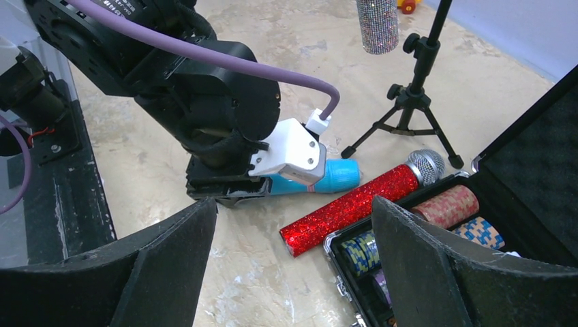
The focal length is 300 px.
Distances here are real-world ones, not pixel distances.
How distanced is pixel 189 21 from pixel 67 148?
39.9 cm

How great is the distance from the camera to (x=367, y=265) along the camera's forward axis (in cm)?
32.1

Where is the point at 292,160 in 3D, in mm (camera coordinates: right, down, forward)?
(-2, -7, 275)

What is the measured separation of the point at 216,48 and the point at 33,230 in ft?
1.378

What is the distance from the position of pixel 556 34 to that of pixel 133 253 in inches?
25.96

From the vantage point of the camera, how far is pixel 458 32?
0.561 meters

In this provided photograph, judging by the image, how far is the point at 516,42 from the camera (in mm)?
529

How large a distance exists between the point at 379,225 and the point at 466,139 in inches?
14.94

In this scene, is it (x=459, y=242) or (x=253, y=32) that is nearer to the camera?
(x=459, y=242)

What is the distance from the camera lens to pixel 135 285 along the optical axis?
0.247 ft

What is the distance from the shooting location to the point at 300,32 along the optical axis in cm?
60.2

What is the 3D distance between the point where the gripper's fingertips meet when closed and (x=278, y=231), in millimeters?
251

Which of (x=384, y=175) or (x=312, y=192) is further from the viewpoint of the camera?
(x=312, y=192)

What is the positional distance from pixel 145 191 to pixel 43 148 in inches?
8.35

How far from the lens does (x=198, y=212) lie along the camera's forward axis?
0.121 m

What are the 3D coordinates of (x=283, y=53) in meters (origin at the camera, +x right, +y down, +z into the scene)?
(-0.021, -0.222, 0.574)

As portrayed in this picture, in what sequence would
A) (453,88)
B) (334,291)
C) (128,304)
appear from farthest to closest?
(453,88)
(334,291)
(128,304)

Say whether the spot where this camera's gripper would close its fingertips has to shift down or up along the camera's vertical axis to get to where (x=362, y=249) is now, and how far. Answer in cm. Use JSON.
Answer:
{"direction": "down", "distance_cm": 6.4}

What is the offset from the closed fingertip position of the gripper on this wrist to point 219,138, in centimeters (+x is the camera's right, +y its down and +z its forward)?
(-6.5, -5.2, 11.6)

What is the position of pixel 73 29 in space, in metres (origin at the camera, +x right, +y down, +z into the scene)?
(-0.136, -0.085, 0.180)

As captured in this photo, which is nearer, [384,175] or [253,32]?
[384,175]

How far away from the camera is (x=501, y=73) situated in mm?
498

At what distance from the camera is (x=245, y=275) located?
367 mm

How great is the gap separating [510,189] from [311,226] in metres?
0.240

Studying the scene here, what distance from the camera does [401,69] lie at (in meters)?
0.523

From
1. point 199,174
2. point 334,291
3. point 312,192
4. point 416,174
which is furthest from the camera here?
point 312,192

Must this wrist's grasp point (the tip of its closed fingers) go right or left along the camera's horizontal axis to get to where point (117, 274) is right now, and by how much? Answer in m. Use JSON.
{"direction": "left", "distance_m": 0.039}
